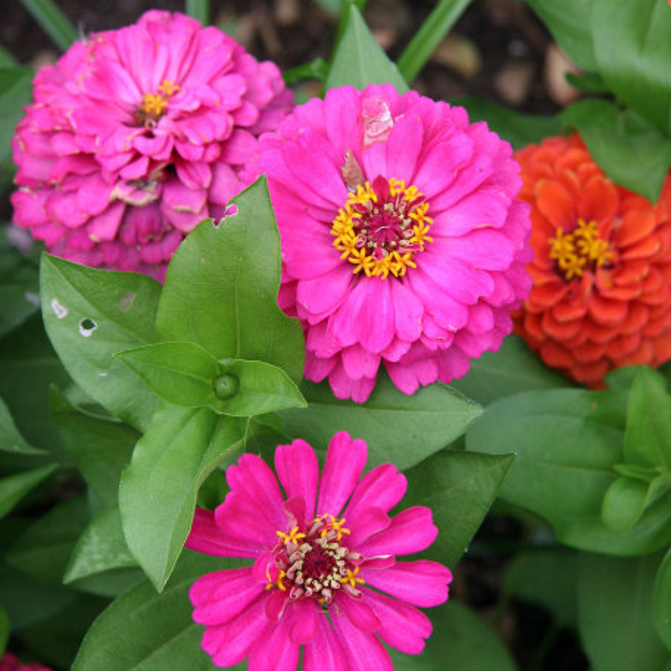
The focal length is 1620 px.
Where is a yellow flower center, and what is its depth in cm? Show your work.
Pixel: (381, 227)
Edges: (352, 267), (414, 186)
Size in the image = sqrt((414 - 352)^2 + (267 - 186)^2) = 102 px
Actual size: about 2.5 cm
Depth = focal length * actual size / size in the image = 1620 * 2.5 / 102 = 39.7 cm
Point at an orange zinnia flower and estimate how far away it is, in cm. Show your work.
Pixel: (609, 265)
Edges: (568, 139), (642, 362)
Size in the image = sqrt((642 - 568)^2 + (362 - 139)^2) = 235 px
Actual size: about 6.9 cm
Depth = focal length * actual size / size in the image = 1620 * 6.9 / 235 = 47.6 cm
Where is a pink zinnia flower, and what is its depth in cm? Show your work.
Pixel: (395, 237)
Edges: (350, 87), (430, 381)
Size in the image = sqrt((430 - 350)^2 + (381 - 87)^2) = 305 px
Actual size: about 7.5 cm
Depth = focal length * actual size / size in the image = 1620 * 7.5 / 305 = 39.8 cm
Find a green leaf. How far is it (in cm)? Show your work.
Pixel: (570, 465)
Edges: (501, 399), (659, 548)
Size in the image = sqrt((659 - 501)^2 + (548 - 399)^2) = 217 px
Actual size: about 6.1 cm
Depth = focal length * actual size / size in the image = 1620 * 6.1 / 217 = 45.5 cm
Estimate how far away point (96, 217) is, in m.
0.431
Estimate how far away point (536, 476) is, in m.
0.452
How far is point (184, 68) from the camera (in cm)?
43.9
